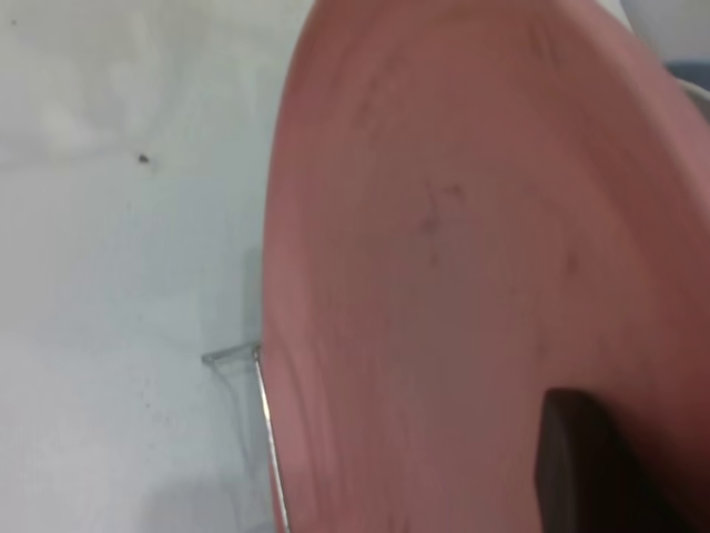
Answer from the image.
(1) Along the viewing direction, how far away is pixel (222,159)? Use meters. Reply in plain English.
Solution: The camera is separated from pixel (222,159) by 0.352m.
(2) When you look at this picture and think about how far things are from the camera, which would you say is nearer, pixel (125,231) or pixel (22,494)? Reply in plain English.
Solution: Of pixel (125,231) and pixel (22,494), the camera is closer to pixel (22,494).
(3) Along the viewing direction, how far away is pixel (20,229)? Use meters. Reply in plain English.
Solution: The camera's distance to pixel (20,229) comes out to 0.313m.
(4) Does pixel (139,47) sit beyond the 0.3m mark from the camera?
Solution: Yep
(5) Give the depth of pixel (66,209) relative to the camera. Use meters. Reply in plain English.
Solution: Pixel (66,209) has a depth from the camera of 0.322m.
